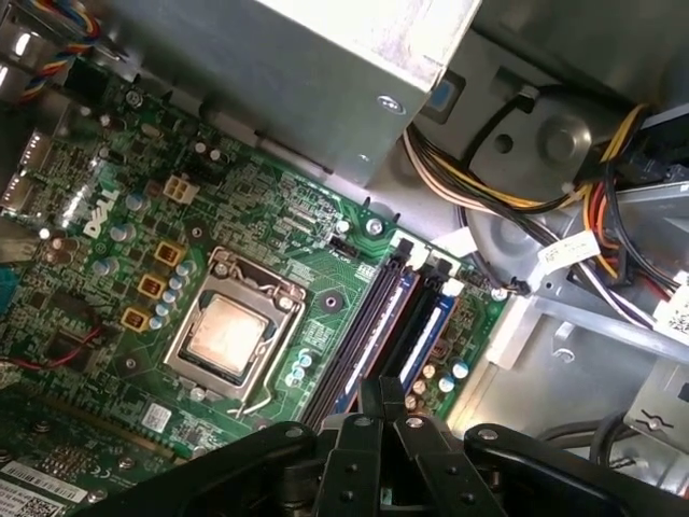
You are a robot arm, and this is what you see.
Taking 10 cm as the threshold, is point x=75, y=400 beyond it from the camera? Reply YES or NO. YES
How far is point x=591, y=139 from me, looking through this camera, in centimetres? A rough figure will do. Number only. 22
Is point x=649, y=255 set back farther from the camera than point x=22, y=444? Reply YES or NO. YES
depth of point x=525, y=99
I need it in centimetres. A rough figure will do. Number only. 22
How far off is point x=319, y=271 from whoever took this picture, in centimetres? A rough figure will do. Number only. 21
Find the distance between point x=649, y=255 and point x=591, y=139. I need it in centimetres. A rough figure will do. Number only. 7
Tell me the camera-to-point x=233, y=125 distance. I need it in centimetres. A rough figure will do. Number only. 21
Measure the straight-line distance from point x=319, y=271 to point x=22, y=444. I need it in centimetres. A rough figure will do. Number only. 15
